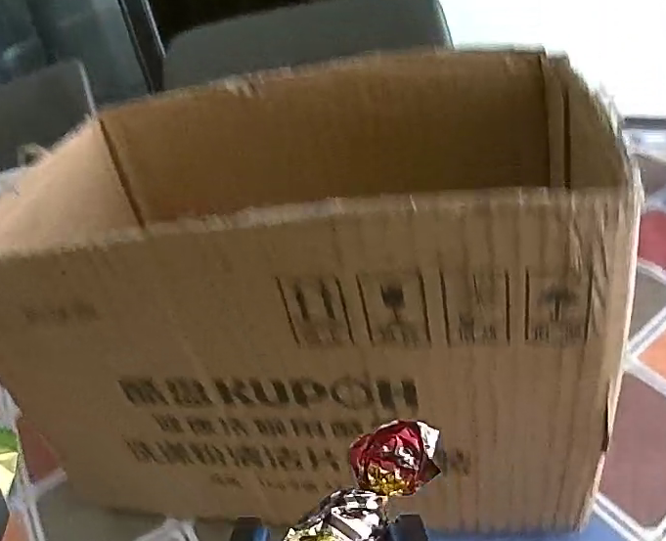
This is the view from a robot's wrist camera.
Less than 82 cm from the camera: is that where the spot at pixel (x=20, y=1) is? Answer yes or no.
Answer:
No
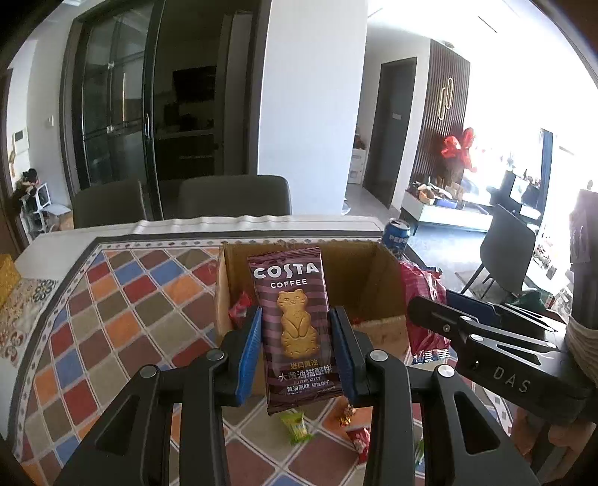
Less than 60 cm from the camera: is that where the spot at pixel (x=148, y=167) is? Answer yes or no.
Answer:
No
